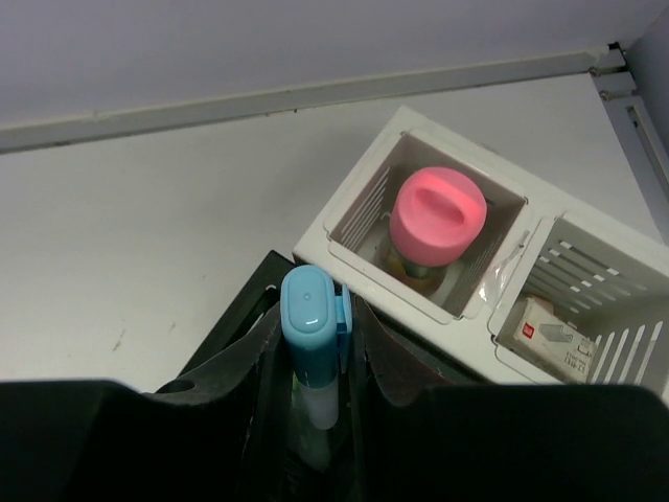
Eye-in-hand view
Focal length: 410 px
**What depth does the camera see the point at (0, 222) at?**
Roughly 35.0 cm

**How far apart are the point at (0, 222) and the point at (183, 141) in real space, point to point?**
Roughly 16.8 cm

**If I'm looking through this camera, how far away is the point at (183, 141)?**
Roughly 37.4 cm

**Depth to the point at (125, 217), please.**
Roughly 35.0 cm

